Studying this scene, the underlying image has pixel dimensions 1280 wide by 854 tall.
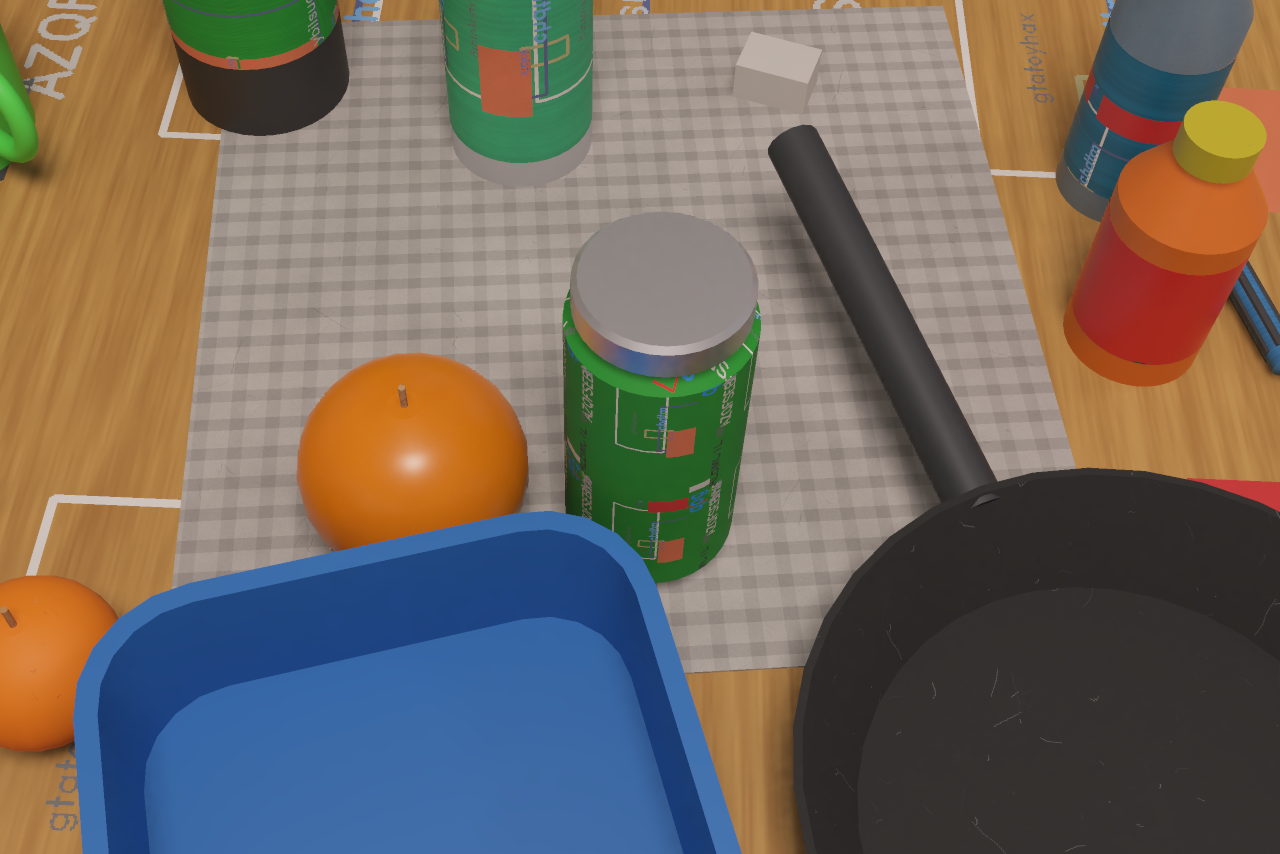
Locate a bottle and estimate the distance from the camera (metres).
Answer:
(1170, 249), 0.582 metres

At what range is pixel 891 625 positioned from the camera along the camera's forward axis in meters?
0.553

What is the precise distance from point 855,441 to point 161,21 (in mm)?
404

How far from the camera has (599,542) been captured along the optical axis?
0.518 m

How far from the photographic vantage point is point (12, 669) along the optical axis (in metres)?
0.500

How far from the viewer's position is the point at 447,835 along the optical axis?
1.713ft

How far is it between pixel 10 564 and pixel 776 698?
291mm

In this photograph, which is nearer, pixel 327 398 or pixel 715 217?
pixel 327 398

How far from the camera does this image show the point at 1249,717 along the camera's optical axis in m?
0.555

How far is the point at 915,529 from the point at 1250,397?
19.1cm

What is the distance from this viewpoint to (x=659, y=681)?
49.7cm

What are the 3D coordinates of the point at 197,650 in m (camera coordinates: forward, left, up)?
(0.524, 0.150, -0.076)

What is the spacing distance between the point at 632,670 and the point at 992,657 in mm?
133

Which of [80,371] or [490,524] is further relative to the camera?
[80,371]

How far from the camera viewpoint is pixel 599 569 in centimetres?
53.0

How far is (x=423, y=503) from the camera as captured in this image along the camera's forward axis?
52.6 cm

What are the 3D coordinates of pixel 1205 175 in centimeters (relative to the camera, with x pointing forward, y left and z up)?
(56.6, -20.7, 9.2)

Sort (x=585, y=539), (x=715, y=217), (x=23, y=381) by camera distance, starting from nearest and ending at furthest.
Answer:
(x=585, y=539) < (x=23, y=381) < (x=715, y=217)
